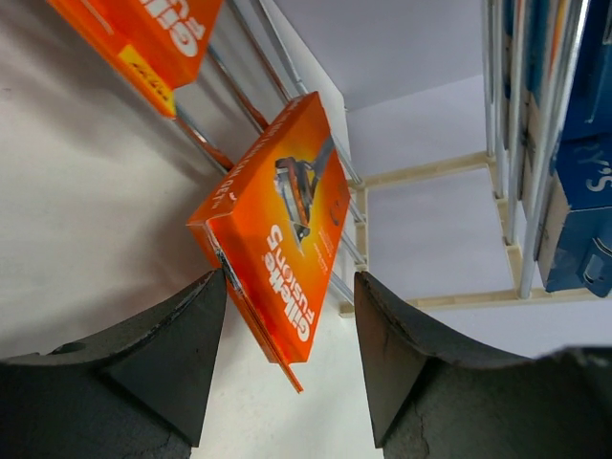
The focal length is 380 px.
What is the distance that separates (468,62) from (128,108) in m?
0.529

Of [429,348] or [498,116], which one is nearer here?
[429,348]

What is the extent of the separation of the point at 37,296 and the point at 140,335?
7.9 cm

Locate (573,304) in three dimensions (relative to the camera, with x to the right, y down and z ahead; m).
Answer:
(0.373, 0.098, 0.515)

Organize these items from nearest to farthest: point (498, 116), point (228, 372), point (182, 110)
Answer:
point (182, 110) → point (228, 372) → point (498, 116)

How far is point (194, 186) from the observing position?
22.6cm

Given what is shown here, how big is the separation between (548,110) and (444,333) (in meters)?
0.132

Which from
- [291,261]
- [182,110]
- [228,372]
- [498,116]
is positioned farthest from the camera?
[498,116]

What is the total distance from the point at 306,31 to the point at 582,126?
0.349 metres

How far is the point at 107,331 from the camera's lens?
0.283 feet

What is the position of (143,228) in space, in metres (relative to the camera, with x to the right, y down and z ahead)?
(-0.079, -0.003, 0.185)

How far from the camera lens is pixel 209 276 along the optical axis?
5.23 inches

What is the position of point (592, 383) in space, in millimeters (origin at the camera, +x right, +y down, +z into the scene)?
(24, 13, 31)

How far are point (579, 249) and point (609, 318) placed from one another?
385 millimetres

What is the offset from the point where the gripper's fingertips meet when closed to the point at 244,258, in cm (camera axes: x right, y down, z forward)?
(-2.2, -0.6, 1.9)

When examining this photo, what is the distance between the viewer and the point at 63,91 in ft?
0.511

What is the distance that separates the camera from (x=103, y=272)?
0.161 m

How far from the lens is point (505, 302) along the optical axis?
1.200 ft

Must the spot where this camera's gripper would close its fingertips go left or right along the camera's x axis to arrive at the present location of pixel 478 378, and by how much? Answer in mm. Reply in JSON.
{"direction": "right", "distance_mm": 26}

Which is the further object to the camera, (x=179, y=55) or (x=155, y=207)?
(x=155, y=207)

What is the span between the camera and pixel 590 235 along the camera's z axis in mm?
207

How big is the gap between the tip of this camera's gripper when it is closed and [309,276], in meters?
0.075

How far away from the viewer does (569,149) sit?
206 millimetres

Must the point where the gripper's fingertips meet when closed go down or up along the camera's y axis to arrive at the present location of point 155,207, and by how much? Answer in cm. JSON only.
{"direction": "up", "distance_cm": 3.0}

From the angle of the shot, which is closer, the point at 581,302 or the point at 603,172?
the point at 603,172

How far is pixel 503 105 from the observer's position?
0.302 m

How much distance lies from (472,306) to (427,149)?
0.311m
